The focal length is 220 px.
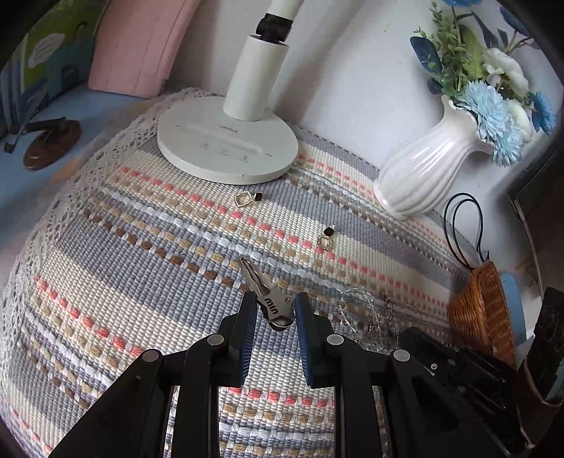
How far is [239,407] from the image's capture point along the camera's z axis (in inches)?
4.10

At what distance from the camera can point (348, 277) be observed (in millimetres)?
186

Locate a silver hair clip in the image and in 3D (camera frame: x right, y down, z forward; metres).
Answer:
(268, 294), at (-0.006, 0.033, 0.130)

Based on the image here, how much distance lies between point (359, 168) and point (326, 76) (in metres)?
0.144

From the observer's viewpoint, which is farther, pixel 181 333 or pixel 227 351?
pixel 181 333

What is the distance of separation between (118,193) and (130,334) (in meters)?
0.114

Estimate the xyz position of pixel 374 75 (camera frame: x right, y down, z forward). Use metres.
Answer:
(0.129, -0.222, 0.207)

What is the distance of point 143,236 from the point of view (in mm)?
137

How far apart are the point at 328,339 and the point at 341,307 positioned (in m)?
0.096

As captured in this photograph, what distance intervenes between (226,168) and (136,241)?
96 millimetres

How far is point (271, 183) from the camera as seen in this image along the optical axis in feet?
0.692

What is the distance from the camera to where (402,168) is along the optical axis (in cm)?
21.6

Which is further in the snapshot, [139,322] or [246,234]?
[246,234]

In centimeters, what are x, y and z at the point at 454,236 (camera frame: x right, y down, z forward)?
(33.9, -0.8, 31.5)

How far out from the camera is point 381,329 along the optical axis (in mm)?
171

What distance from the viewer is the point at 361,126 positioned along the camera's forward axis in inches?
10.83

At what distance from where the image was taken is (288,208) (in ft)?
0.660

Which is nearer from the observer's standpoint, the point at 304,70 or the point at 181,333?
the point at 181,333
